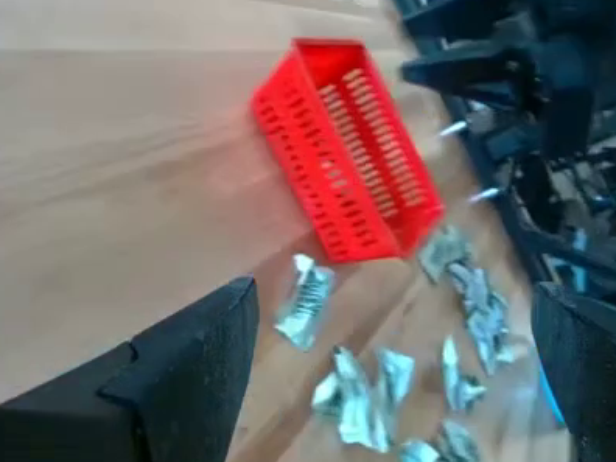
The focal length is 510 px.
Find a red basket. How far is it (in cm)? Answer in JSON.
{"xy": [347, 178], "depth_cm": 31.6}
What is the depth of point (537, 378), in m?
0.63
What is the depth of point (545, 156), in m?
0.29
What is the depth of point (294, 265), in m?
0.32
